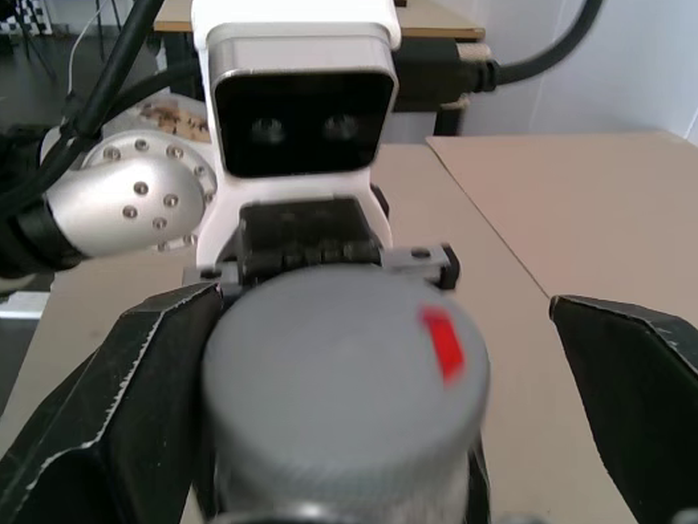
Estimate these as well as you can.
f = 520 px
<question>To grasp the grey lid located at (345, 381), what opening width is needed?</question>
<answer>about 4.3 cm</answer>
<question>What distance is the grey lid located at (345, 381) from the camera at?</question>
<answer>about 7.9 cm</answer>
